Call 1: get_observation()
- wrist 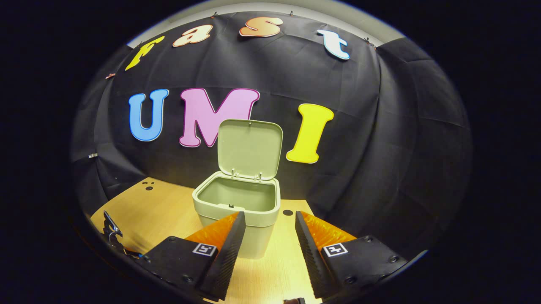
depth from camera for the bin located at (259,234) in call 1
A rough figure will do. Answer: About 262 millimeters
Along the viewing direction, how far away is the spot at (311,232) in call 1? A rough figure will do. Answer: About 96 millimeters
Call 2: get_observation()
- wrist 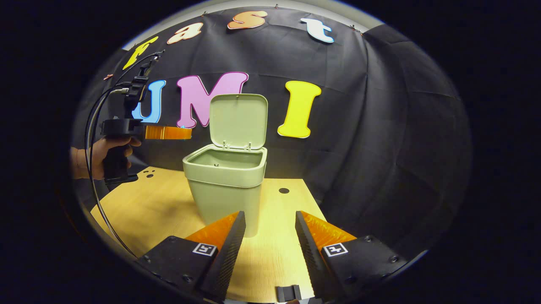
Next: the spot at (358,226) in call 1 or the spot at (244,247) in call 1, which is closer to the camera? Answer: The spot at (244,247) in call 1
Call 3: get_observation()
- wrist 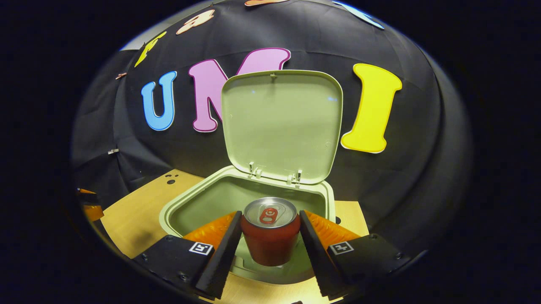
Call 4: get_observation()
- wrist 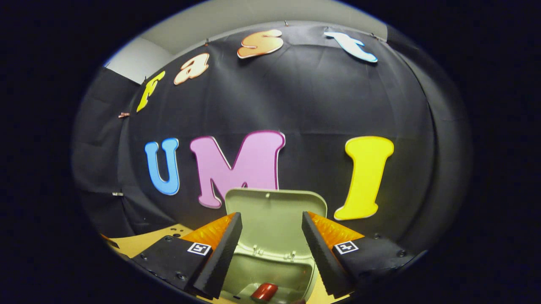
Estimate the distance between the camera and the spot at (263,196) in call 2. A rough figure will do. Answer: About 614 millimeters
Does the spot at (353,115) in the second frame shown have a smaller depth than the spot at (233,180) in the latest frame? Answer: No
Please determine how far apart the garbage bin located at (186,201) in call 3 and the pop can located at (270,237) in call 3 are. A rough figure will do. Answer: About 143 millimeters
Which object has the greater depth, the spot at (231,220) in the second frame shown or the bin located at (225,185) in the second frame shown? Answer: The bin located at (225,185) in the second frame shown
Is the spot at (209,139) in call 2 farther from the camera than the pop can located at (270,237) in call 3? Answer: Yes
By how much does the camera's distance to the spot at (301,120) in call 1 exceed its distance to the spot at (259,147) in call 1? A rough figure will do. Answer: About 142 millimeters
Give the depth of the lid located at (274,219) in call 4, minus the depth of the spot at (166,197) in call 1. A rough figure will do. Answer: -344 millimeters
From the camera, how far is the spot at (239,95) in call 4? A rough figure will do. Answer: About 389 millimeters
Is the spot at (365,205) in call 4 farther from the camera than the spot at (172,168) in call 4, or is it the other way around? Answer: The spot at (172,168) in call 4
